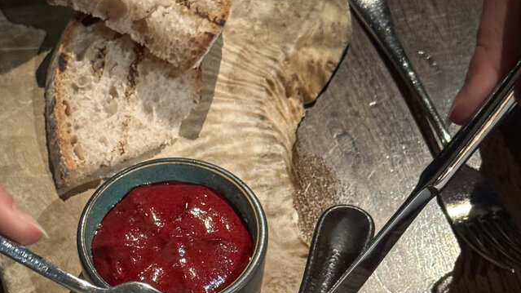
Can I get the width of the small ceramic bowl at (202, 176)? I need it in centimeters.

9.1 centimeters.

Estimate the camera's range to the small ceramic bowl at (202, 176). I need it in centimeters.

62.1 centimeters.

